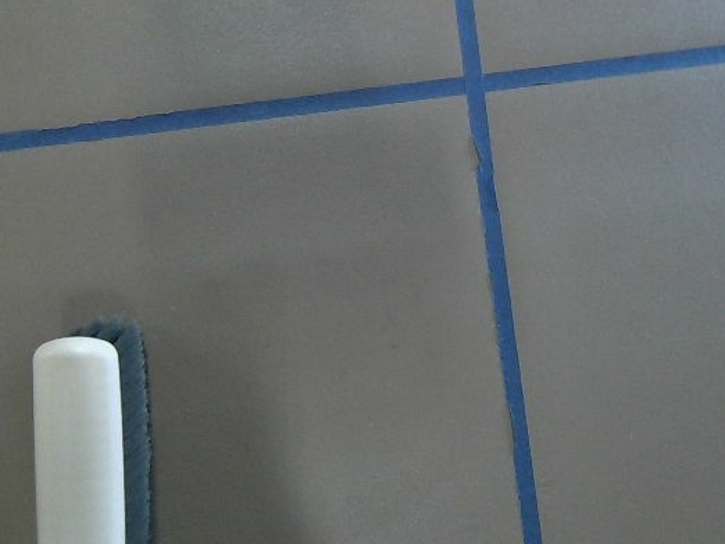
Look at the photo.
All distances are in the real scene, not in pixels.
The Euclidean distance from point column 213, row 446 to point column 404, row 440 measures 4.2 in.
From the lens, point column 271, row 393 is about 13.9 in away.
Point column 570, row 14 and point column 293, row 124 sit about 6.6 in from each other.
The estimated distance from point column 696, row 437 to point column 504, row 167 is 7.3 in.
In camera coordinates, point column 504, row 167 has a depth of 14.2 in.
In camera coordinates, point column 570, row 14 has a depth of 14.4 in.
